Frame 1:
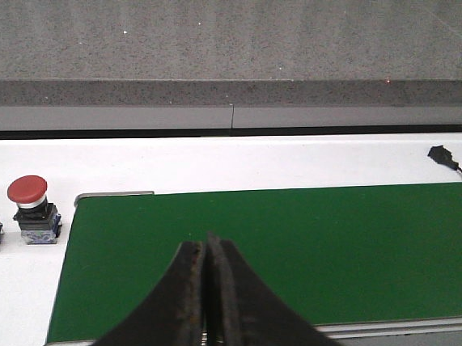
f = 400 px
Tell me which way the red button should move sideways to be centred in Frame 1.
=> right
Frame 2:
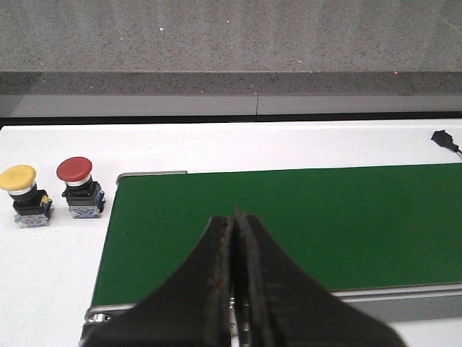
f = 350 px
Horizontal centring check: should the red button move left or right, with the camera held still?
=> right
